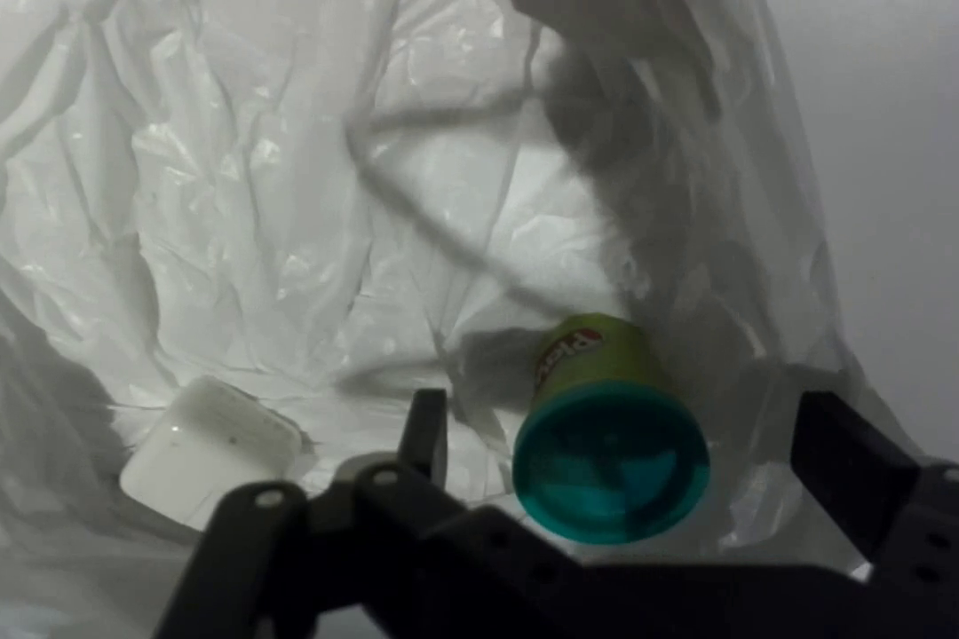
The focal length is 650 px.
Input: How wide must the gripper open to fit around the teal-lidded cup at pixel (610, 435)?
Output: 4.9 centimetres
